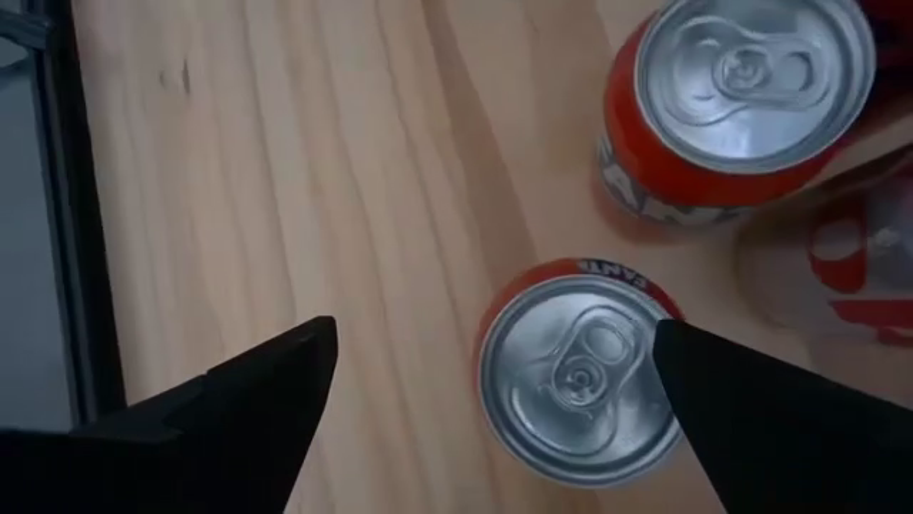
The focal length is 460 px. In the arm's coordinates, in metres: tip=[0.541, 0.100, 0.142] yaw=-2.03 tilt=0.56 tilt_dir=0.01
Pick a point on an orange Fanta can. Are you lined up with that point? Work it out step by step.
Orange Fanta can: pixel (579, 374)
Spot straight below the gripper: (513, 340)
Gap right in the image ≈ 0.017 m
Gap up in the image ≈ -0.008 m
Image right, in the arm's axes = (cos(yaw), sin(yaw)) = (cos(-2.03), sin(-2.03)) = (-0.443, -0.896)
Image up, in the arm's axes = (-sin(yaw), cos(yaw)) = (0.896, -0.443)
Move = gap right × image right + gap up × image up = 0.017 × (-0.443, -0.896) + (-0.008) × (0.896, -0.443) = (-0.015, -0.012) m
New position = tip + move = (0.541, 0.100) + (-0.015, -0.012) = (0.526, 0.088) m
Length of the move = √((-0.015)² + (-0.012)²) = 0.019 m
Lined up (within 0.02 m)? 0.019 < 0.02, so yes
